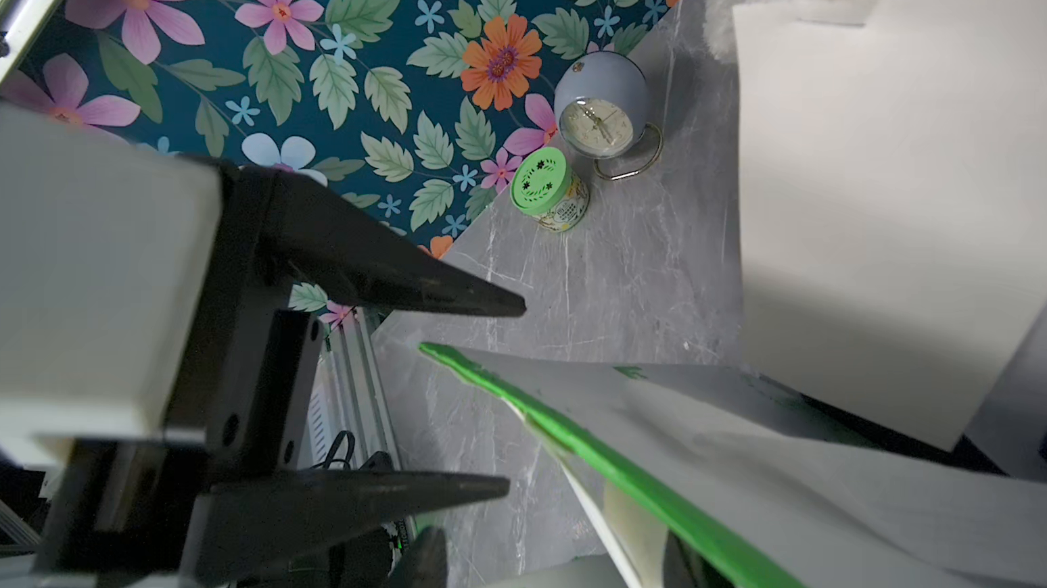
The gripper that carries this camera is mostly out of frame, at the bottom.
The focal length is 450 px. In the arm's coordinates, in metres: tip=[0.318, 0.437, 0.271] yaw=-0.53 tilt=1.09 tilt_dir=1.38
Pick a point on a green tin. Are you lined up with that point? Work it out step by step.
Green tin: pixel (549, 188)
Going straight down, the gripper lands at: (765, 568)
Offset right in the image: about -0.117 m
Offset up in the image: about 0.300 m
Image right, in the arm's axes = (cos(yaw), sin(yaw)) = (cos(-0.53), sin(-0.53)) = (0.863, -0.506)
Image up, in the arm's axes = (-sin(yaw), cos(yaw)) = (0.506, 0.863)
Move = offset right * image right + offset up * image up = -0.117 * (0.863, -0.506) + 0.300 * (0.506, 0.863) = (0.051, 0.318) m
Goal = tip + move = (0.318, 0.437) + (0.051, 0.318) = (0.369, 0.755) m
Length of the move = sqrt(0.051^2 + 0.318^2) = 0.322 m
Lined up (within 0.02 m)? 0.322 >= 0.02, so no
